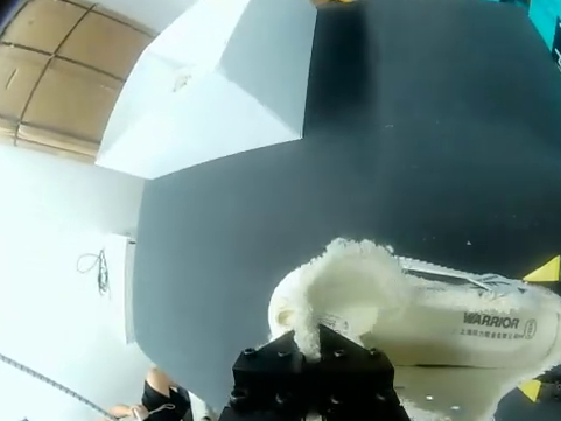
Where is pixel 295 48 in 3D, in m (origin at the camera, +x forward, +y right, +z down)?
(0.270, 0.012, -0.212)

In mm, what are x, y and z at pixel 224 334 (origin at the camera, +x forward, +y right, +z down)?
(291, -78, 160)

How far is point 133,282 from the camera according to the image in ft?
1.54

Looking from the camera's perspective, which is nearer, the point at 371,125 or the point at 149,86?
the point at 371,125

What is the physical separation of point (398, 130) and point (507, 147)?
11.7 cm

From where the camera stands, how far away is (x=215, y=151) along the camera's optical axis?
332 millimetres

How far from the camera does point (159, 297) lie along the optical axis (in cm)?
39.5

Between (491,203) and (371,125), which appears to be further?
(371,125)

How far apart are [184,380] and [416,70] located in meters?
0.57

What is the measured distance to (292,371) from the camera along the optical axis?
0.219 ft

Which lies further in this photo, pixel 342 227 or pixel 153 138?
pixel 153 138

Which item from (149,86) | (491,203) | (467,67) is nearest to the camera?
(491,203)

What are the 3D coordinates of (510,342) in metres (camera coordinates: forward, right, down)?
(0.102, 0.170, 0.094)

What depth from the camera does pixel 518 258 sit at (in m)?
0.13

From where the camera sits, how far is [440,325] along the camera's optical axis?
0.13m

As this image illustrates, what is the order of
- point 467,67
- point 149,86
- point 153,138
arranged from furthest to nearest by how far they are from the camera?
point 149,86, point 153,138, point 467,67

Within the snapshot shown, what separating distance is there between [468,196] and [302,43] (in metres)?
0.29

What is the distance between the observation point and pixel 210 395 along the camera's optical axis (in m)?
0.29

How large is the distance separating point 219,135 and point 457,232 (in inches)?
10.77

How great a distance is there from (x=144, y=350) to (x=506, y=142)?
27.45 inches

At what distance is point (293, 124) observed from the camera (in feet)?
0.87

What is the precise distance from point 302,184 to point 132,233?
49.40 inches

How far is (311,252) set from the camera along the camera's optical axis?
246 millimetres
